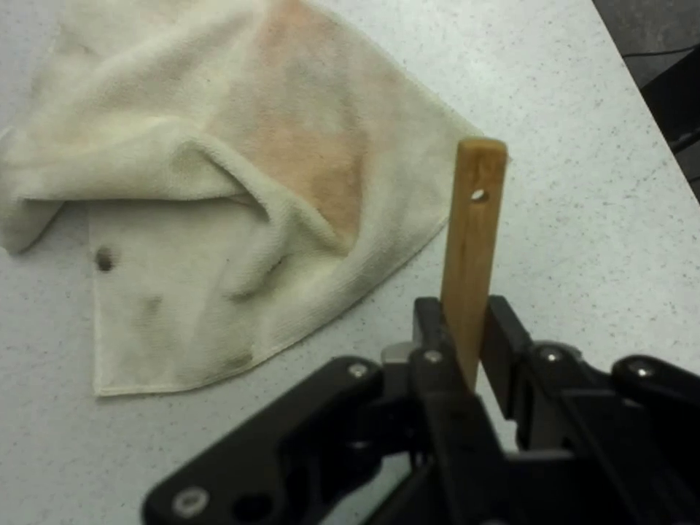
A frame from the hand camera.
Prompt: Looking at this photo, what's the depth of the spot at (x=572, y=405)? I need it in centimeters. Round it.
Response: Around 10 centimetres.

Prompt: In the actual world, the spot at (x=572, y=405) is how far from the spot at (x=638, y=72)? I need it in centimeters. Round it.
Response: Around 124 centimetres.

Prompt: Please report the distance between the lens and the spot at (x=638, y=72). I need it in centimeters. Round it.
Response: Around 111 centimetres.

